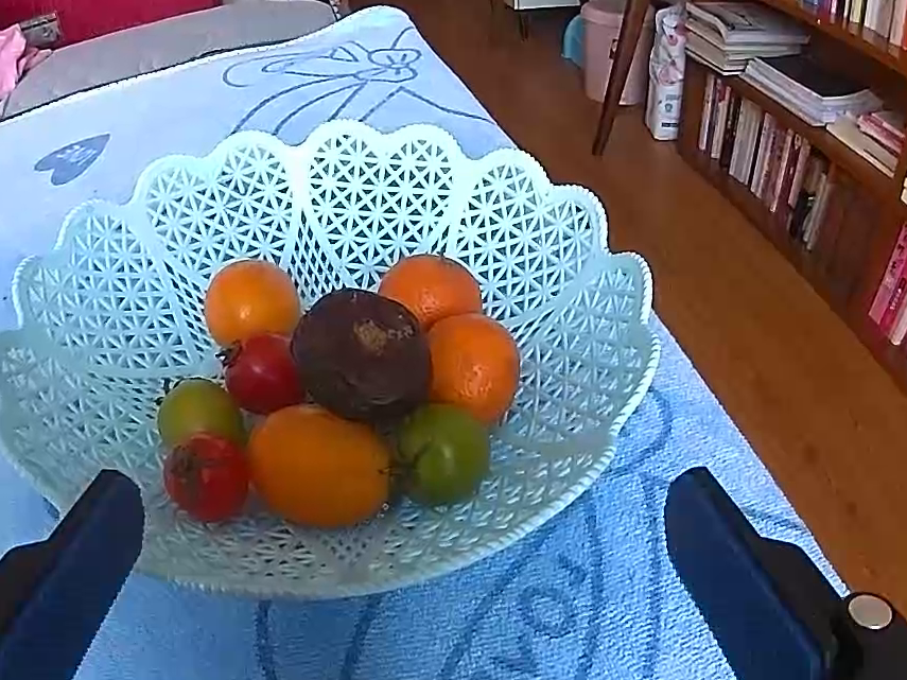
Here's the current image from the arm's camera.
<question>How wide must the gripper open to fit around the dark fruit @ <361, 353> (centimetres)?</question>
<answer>roughly 4.2 centimetres</answer>
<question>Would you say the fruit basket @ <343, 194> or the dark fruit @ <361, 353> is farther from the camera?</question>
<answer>the fruit basket</answer>
